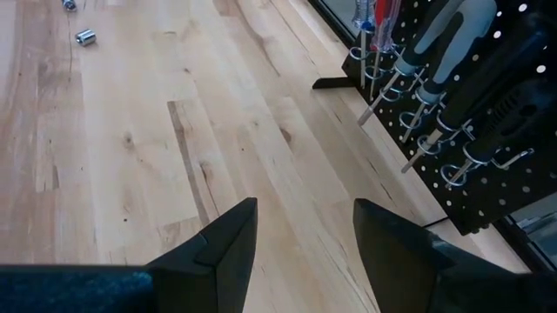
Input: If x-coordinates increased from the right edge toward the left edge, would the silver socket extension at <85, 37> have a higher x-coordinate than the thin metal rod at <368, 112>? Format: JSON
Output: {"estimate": "yes"}
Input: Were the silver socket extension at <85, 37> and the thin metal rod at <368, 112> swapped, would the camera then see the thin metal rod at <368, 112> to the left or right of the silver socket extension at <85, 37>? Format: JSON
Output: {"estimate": "left"}
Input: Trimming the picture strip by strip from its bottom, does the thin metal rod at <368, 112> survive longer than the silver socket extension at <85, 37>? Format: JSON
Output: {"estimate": "no"}
